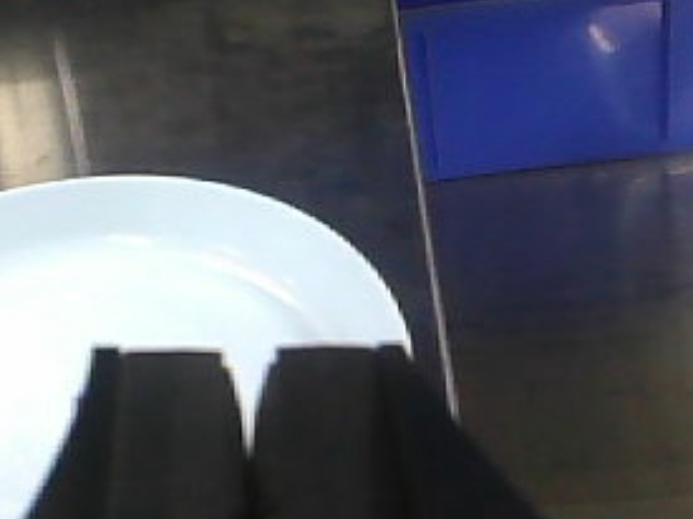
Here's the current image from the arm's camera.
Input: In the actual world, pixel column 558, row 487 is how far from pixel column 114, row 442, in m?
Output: Around 0.760 m
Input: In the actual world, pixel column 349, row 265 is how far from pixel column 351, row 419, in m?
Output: Around 0.206 m
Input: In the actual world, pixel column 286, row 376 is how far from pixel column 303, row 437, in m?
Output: Around 0.008 m
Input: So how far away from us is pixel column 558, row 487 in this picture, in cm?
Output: Around 83.5 cm
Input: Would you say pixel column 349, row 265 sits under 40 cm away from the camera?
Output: Yes
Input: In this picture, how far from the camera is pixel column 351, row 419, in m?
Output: Around 0.106 m
